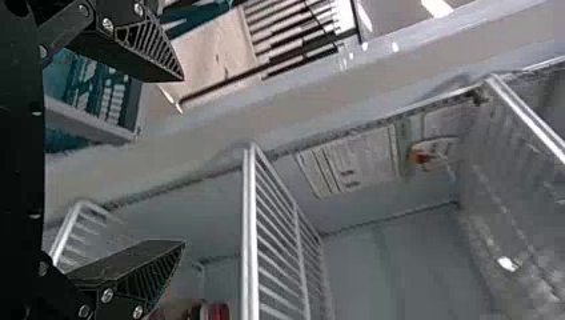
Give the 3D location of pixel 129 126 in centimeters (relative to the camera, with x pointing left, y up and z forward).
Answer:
(18.5, 3.8, 33.8)

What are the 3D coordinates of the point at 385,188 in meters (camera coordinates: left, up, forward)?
(-0.170, -0.052, 0.500)

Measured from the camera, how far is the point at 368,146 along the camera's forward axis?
41.0 cm

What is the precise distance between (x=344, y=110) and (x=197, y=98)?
3.774ft

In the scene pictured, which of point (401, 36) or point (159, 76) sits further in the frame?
point (401, 36)

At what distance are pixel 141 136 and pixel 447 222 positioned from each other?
0.56m

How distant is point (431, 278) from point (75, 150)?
1.990 feet

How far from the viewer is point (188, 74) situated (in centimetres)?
143.8

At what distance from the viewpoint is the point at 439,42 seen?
298 millimetres

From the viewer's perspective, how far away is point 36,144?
3.31 inches

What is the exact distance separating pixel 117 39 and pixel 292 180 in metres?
0.36

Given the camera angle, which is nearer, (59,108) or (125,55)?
(125,55)

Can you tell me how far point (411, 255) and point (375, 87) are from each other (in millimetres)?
375

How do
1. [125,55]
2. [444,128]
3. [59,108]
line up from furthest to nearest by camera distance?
[444,128] → [59,108] → [125,55]

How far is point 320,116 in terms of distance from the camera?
36.2 cm

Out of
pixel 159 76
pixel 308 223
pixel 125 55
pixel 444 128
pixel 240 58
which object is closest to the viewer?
pixel 125 55

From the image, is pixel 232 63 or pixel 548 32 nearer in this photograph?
pixel 548 32

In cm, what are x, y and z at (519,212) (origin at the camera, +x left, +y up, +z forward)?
(-27.2, -6.3, 33.6)

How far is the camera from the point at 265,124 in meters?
0.37

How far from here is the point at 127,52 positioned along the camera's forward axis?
127 millimetres

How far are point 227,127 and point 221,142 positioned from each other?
0.03m

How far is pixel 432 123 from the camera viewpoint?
0.39 m

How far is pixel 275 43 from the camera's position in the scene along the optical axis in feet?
11.42
